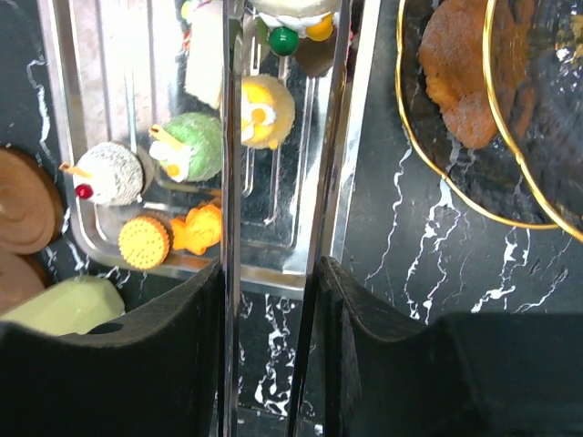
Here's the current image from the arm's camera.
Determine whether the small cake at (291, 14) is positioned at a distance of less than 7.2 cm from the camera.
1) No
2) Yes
1) No
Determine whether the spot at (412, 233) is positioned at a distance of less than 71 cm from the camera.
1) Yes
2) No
1) Yes
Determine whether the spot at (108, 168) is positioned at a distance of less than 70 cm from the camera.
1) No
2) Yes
2) Yes
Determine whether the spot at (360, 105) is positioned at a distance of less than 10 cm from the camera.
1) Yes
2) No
2) No
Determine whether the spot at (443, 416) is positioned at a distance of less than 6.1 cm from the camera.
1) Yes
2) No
1) Yes
